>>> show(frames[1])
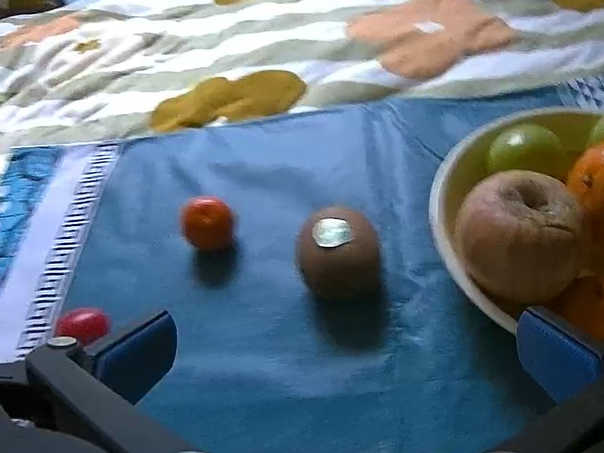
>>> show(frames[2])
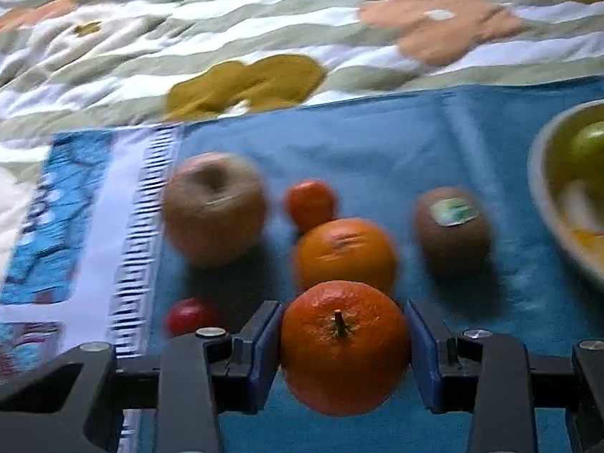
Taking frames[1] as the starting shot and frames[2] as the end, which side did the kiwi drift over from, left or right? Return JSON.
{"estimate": "left"}
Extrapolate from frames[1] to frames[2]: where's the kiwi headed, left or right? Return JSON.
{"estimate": "right"}
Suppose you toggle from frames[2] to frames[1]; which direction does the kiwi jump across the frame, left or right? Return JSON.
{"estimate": "left"}
